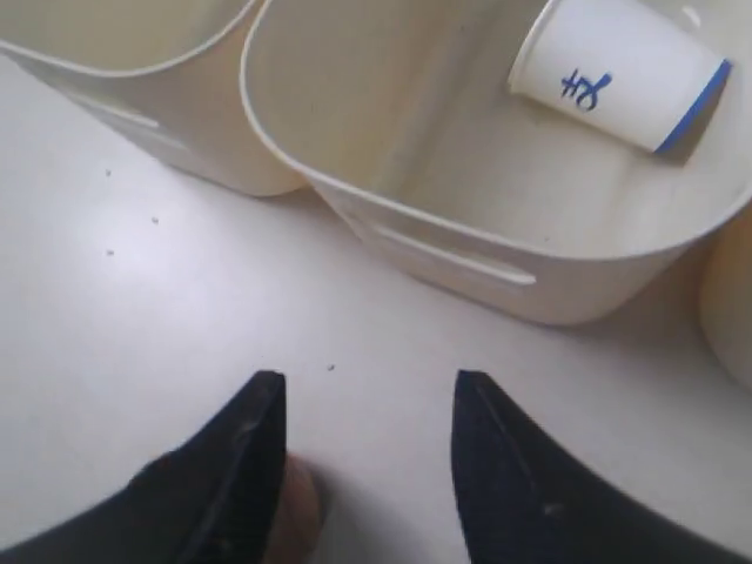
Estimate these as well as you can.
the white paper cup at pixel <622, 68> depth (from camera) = 10.6 in.
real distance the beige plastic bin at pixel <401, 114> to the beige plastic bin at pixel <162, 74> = 6.1 in.
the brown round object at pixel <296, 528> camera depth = 9.5 in.
